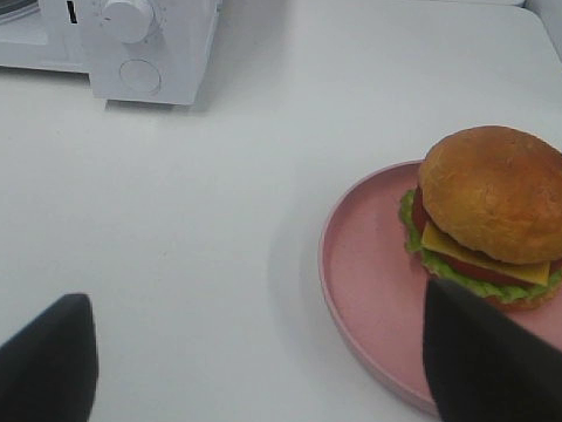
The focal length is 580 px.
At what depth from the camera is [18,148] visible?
49.3 centimetres

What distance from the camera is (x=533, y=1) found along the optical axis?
0.700 metres

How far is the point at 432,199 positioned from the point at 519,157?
0.058m

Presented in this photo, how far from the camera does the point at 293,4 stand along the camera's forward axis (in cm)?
67.1

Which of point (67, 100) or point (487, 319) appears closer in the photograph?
point (487, 319)

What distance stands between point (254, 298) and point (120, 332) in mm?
93

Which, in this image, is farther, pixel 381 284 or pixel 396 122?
pixel 396 122

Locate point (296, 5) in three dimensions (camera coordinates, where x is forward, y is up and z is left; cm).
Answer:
(66.9, 23.9, -1.8)

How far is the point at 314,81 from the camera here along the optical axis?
58.0cm

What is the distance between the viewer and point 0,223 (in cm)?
44.1

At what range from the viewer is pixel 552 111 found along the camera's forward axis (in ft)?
1.868

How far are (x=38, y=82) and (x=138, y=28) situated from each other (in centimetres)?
17.0

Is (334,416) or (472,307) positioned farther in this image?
(334,416)

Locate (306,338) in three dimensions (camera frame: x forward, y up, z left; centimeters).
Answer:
(39.8, -8.4, -1.6)

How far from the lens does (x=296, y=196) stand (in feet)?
1.573

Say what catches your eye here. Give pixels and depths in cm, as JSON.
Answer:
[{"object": "salmon-pink plate", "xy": [375, 277], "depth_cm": 42.5}, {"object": "burger", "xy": [501, 208], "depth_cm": 36.2}]

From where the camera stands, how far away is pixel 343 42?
0.627 m

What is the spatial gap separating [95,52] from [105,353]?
246mm
